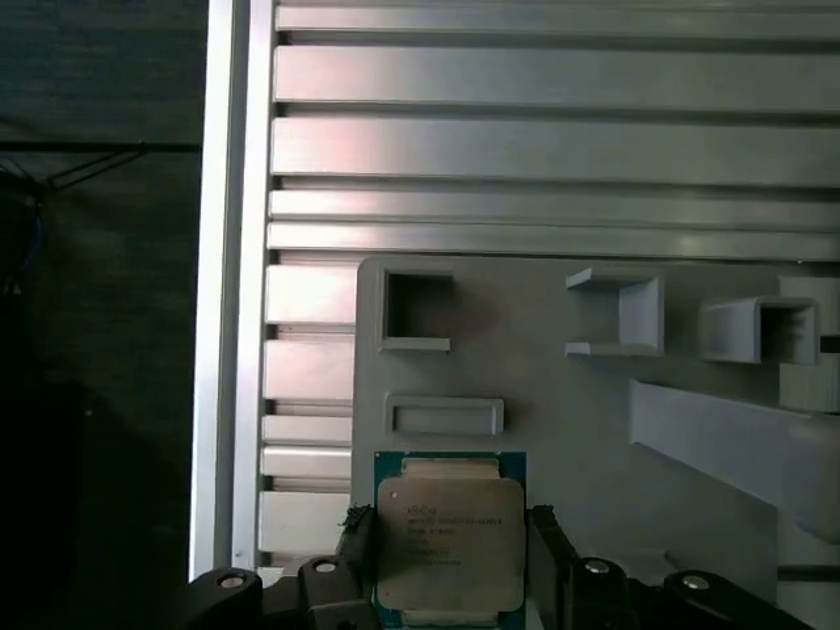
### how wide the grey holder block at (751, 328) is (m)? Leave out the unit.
0.029

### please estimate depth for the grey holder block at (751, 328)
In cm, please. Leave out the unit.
22.8

